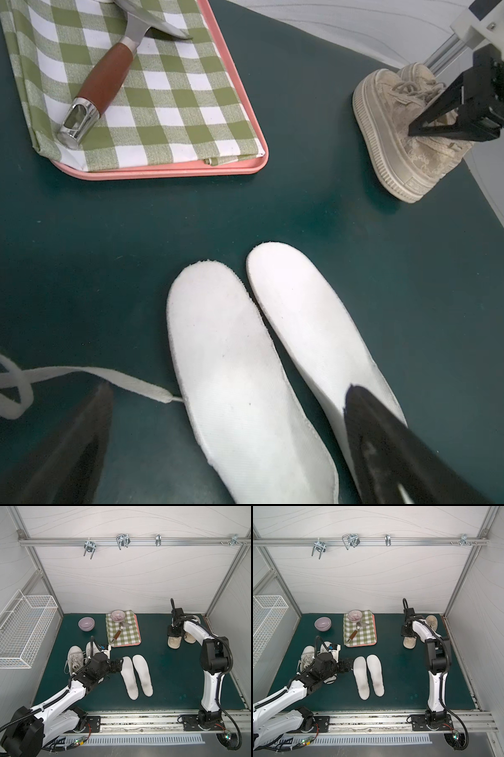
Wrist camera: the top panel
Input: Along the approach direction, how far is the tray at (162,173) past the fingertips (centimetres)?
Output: About 18.7cm, forward only.
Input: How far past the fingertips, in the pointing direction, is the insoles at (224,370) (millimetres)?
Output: 77mm forward.
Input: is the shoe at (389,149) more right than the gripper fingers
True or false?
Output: True.
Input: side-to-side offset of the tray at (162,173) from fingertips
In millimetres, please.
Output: Just about 61mm to the left.
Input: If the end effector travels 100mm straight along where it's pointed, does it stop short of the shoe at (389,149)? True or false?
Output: True.
